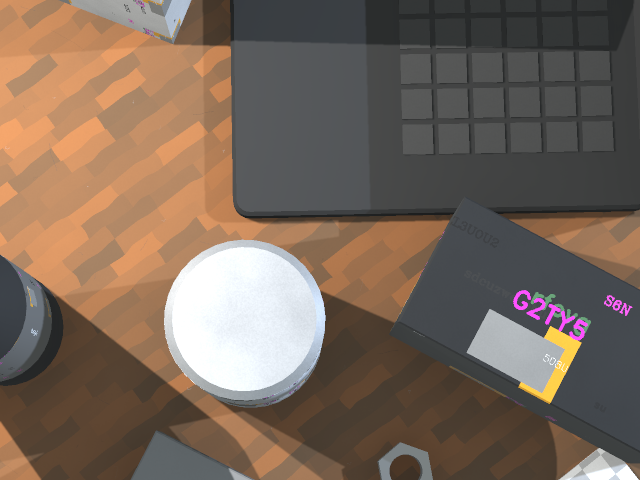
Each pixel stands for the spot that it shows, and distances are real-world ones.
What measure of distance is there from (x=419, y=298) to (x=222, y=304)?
9.8 cm

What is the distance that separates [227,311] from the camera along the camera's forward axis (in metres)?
0.732

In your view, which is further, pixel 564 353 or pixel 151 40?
pixel 151 40

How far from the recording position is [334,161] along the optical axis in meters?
0.842

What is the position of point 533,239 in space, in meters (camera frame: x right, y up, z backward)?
(0.103, 0.000, -0.772)

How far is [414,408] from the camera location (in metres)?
0.837

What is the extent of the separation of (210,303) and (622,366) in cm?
19.9

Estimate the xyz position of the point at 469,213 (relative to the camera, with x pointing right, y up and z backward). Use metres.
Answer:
(0.072, 0.013, -0.773)

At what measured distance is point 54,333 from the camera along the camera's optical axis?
0.812 m

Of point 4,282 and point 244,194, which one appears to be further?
point 244,194

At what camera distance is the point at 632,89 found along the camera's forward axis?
85.0 cm

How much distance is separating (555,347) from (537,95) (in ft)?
0.499

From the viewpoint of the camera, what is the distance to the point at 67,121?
0.855 m

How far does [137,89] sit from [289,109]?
0.083 m

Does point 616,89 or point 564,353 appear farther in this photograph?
point 616,89

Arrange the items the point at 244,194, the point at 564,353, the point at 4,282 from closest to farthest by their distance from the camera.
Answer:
the point at 4,282 → the point at 564,353 → the point at 244,194

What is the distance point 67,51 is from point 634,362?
341 mm

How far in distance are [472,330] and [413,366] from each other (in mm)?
82

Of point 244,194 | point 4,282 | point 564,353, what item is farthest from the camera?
point 244,194

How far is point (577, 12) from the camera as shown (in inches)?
33.65

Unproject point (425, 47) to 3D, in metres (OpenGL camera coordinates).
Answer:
(0.056, 0.102, -0.850)

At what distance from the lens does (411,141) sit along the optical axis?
0.843 m

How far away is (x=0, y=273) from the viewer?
696mm
